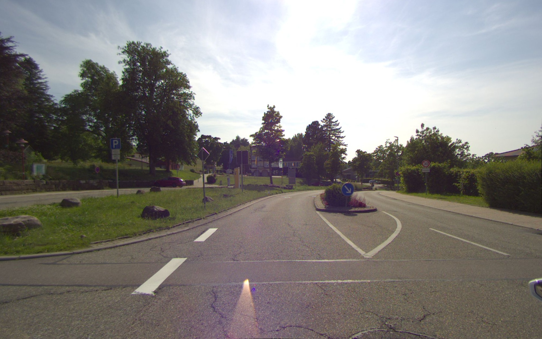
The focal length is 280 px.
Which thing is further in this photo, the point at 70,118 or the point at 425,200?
the point at 70,118

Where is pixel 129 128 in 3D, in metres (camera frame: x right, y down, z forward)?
(-23.24, -6.74, 45.13)

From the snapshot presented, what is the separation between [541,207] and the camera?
37.2 feet

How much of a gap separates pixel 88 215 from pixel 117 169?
115 ft

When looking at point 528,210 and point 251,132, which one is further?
point 251,132

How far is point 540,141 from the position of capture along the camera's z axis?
2075 centimetres

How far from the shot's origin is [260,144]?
34014mm

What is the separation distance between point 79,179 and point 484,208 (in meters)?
30.7

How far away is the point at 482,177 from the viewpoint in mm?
14443

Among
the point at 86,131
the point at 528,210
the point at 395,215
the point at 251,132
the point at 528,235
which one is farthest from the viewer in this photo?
the point at 86,131

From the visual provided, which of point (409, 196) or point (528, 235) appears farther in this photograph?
point (409, 196)

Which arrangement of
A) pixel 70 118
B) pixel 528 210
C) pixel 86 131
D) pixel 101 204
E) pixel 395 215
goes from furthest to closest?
pixel 86 131 > pixel 70 118 > pixel 528 210 > pixel 395 215 > pixel 101 204

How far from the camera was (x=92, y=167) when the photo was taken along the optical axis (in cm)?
2898

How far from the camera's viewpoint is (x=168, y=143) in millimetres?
45167

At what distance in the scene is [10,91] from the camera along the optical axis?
4616cm

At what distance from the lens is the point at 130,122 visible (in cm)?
3917

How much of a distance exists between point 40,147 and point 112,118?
1892 inches

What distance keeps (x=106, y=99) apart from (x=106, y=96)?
406 millimetres

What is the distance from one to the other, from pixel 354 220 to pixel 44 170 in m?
25.2

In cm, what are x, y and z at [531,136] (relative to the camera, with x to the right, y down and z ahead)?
(1940, -253, 2087)

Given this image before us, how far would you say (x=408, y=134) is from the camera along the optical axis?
1533 inches

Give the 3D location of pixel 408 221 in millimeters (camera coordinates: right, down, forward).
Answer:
(4398, 1566, 9037)

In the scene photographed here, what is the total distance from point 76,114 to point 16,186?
47.5 meters
